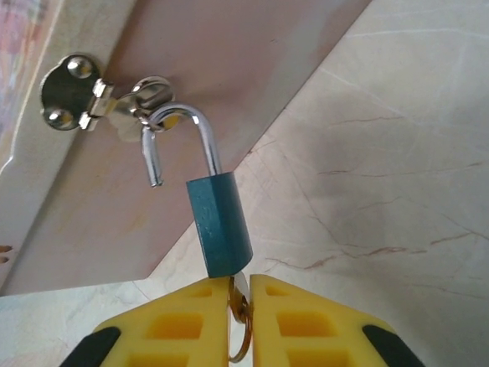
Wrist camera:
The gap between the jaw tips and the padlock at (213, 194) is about 2.9 cm.
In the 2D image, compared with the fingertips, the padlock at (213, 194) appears higher.
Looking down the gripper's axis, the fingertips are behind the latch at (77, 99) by 1.5 cm.
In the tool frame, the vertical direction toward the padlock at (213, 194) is up.
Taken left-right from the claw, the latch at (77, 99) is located 4.2 cm to the left.
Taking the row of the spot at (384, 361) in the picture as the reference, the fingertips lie above it.
